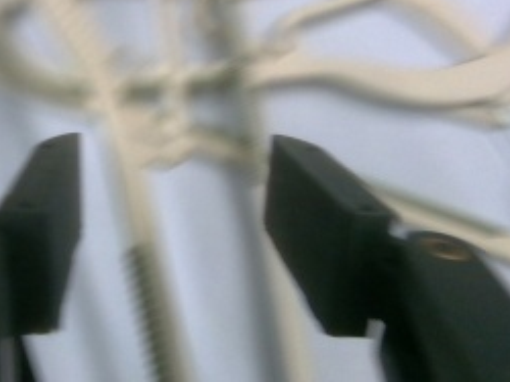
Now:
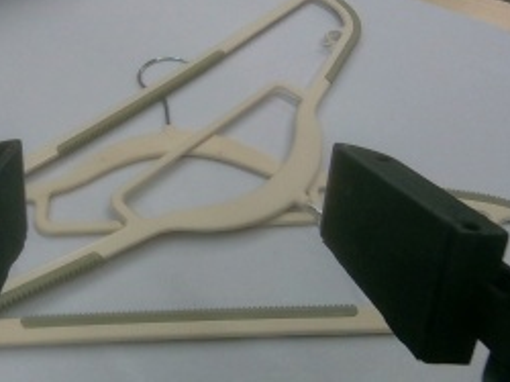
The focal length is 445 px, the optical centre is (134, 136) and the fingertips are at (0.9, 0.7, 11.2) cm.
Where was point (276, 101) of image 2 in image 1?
out of view
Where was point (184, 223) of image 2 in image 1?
[349, 76]
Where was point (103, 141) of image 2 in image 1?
out of view
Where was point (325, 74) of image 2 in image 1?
out of view
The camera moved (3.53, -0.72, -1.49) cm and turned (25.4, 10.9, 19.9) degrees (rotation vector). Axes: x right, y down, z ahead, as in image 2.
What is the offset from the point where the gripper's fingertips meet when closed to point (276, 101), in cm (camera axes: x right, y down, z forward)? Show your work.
In image 1: out of view, so can't triangulate
Depth by eye ≈ 30.3 cm
Right of the camera = (x − centre x) × depth / focal length = (276 − 134) × 30.3 / 445 = 9.7 cm
Down from the camera = (y − centre y) × depth / focal length = (101 − 136) × 30.3 / 445 = -2.4 cm
From the fingertips = (right, down, depth) − fingertips = (9.7, -2.4, 30.3) − (0.9, 0.7, 11.2) = (8.8, -3.1, 19.1) cm
Is that point where the fingertips would close? no
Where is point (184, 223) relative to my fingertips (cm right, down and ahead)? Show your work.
In image 1: (349, 76)
Lens distortion: small
Corrected for the turn = (349, 76) rotated by (-25.4, -10.9, -19.9) degrees = (256, 219)
Parallax in x = 256 − 184 = 72 px
Pixels from centre = 256 − 134 = 122 px
Depth = (focal length × move right − pixels from centre × move ahead) / parallax = (445 × 3.53 − 122 × (-1.49)) / 72 = (1570.85 − (-181.78)) / 72 = 1752.63 / 72 = 24.3 cm
Right of the camera = (x − centre x) × depth / focal length = (184 − 134) × 24.3 / 445 = 2.7 cm
Down from the camera = (y − centre y) × depth / focal length = (223 − 136) × 24.3 / 445 = 4.8 cm
From the fingertips = (right, down, depth) − fingertips = (2.7, 4.8, 24.3) − (0.9, 0.7, 11.2) = (1.8, 4.1, 13.1) cm
Is that point where the fingertips would close? no
